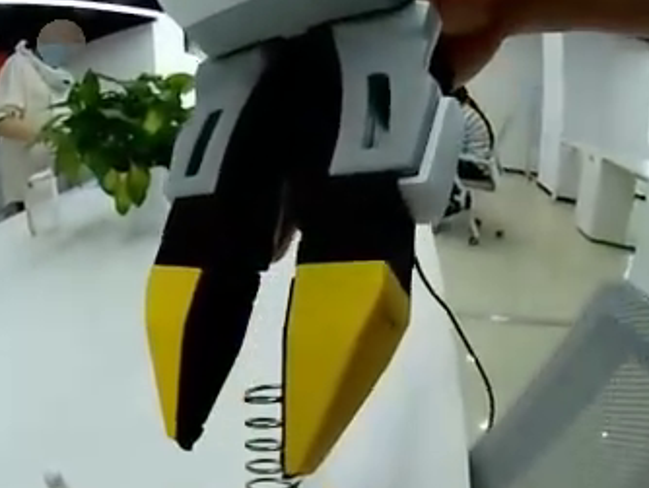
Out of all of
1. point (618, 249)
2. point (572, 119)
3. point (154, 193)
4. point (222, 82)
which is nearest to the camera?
point (222, 82)

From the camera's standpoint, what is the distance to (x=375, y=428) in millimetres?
296

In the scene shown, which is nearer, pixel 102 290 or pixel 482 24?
pixel 482 24

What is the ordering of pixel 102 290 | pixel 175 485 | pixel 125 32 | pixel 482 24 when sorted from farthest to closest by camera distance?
pixel 125 32
pixel 102 290
pixel 175 485
pixel 482 24

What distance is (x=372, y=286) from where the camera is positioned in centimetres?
8.1

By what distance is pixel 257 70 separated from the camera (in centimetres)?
12.4

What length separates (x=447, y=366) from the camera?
36.8cm

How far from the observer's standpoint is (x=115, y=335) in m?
0.414

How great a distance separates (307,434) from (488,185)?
2.798 m

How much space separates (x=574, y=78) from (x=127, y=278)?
479.0cm

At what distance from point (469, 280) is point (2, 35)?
21.733 feet

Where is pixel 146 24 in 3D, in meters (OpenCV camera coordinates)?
(-2.523, -3.455, 5.182)

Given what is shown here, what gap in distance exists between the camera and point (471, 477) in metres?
0.260

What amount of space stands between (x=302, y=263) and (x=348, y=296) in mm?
14

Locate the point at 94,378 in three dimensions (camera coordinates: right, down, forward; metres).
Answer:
(-0.226, 0.126, 0.342)

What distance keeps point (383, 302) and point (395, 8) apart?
0.284ft

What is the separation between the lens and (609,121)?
12.147 ft

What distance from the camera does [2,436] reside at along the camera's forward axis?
25.3cm

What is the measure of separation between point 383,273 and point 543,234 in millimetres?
3570

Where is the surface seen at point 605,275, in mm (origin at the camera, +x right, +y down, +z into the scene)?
(2009, 125, 2433)

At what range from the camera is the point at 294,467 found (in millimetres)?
75

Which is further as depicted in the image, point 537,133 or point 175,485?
point 537,133

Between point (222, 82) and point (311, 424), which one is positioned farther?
point (222, 82)
